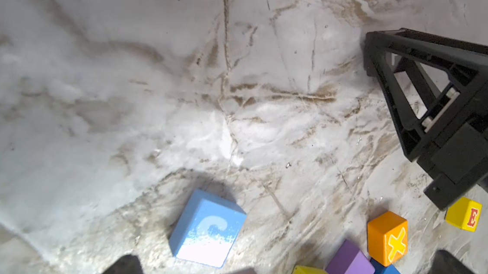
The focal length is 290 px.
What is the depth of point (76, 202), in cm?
13.4
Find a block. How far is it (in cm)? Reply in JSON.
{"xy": [205, 234], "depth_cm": 15.2}
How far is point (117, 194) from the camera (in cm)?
14.2
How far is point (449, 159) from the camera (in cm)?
14.7
